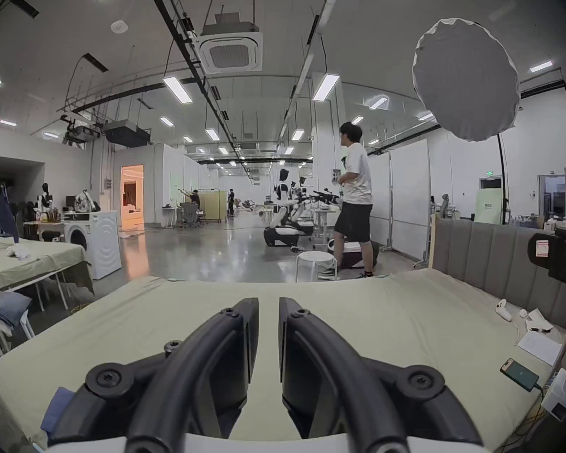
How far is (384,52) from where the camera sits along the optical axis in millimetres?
3901

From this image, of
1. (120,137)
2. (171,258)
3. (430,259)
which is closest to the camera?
(430,259)

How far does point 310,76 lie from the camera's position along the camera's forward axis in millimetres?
5768

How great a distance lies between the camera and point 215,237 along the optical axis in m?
5.174

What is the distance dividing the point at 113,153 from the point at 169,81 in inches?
202.50

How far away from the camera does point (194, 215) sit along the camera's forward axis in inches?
266.64

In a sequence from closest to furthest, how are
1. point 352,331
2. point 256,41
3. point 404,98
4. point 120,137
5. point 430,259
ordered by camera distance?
point 352,331
point 430,259
point 256,41
point 120,137
point 404,98

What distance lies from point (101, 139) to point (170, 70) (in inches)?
147.56

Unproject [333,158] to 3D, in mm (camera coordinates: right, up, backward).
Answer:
(1659, 2160, -6203)

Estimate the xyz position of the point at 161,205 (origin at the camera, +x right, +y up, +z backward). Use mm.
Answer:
(-4373, 711, -6471)

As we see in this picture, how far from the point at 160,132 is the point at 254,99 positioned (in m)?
4.671

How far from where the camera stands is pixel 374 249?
2681 mm

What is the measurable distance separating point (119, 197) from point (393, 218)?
28.907 feet

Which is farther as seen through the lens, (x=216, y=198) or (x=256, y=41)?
(x=216, y=198)

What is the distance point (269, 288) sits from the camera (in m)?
1.080

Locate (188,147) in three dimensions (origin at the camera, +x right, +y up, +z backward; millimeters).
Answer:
(-4181, 3470, -7916)

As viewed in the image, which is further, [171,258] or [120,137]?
[120,137]

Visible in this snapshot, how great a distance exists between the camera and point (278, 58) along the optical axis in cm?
471.0

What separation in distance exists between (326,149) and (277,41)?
364.7 centimetres

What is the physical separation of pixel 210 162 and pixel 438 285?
28.723ft

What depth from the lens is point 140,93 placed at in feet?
17.815

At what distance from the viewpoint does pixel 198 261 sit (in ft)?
10.116

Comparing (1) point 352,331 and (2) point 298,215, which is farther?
(2) point 298,215
